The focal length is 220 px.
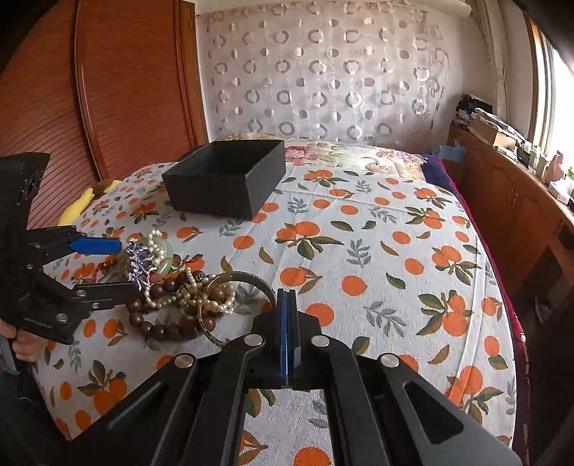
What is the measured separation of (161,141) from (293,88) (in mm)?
1337

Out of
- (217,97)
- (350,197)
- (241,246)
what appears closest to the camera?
(241,246)

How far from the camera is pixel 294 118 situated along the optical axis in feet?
6.199

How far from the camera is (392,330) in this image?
14.2cm

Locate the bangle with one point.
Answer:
(248, 278)

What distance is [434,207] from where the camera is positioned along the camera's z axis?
257 millimetres

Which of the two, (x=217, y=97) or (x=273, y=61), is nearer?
(x=273, y=61)

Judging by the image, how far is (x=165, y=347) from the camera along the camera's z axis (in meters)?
0.138

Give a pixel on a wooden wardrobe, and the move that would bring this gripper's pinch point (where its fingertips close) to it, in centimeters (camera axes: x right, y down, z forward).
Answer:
[126, 90], offset (-76.3, -76.1, 52.1)

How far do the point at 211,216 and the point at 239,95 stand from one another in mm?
2165

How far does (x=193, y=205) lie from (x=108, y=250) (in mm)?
122

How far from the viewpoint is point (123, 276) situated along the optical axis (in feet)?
0.623

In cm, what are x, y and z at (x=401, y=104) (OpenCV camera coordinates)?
(104.0, -122.9, 149.6)

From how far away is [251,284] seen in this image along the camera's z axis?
183mm

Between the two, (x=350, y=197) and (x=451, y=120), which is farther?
(x=451, y=120)

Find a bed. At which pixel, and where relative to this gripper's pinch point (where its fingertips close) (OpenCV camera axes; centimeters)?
(395, 251), offset (10.9, -2.7, 7.4)

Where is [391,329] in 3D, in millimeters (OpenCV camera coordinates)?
(79, 66, 143)

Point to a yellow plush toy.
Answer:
[83, 204]

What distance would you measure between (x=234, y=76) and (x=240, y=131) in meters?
0.623

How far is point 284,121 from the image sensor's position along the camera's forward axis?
6.346 ft

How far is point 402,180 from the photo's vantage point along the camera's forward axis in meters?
0.313
